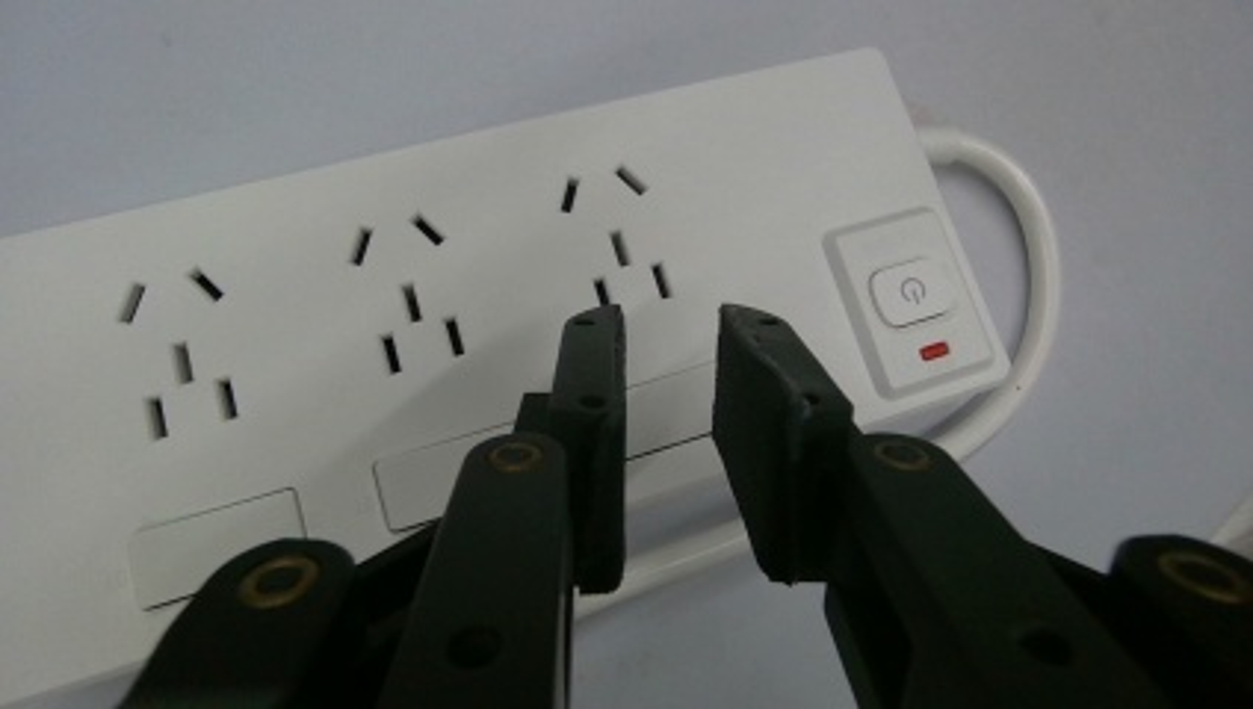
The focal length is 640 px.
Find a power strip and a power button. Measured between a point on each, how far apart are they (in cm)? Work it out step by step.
Power strip: pixel (279, 335), depth ~ 12.5 cm
Power button: pixel (911, 288), depth ~ 13.8 cm
Gap in the image plane ~ 13.0 cm
Depth gap = 13.8 - 12.5 = 1.3 cm
Total distance = sqrt(gap in the image plane**2 + depth gap**2) = sqrt(13.0**2 + 1.3**2) = 13.1 cm
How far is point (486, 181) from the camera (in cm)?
13.6
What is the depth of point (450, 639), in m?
0.050
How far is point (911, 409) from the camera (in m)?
0.135
